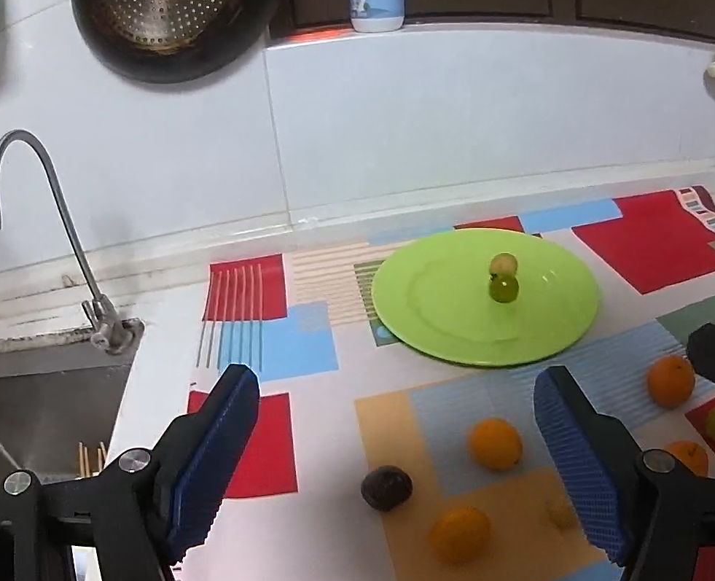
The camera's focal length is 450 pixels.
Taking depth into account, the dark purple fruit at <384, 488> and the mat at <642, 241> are 0.446 metres apart.
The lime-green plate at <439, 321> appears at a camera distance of 0.406 metres.
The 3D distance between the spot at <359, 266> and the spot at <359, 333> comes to 0.107 metres.
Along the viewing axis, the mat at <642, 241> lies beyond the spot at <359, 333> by 0.063 metres.
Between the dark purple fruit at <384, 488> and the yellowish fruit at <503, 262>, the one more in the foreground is the dark purple fruit.
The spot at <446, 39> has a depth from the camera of 0.422 metres.
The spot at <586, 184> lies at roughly 0.535 metres from the camera.
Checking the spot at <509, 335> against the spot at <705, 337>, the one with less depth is the spot at <705, 337>.
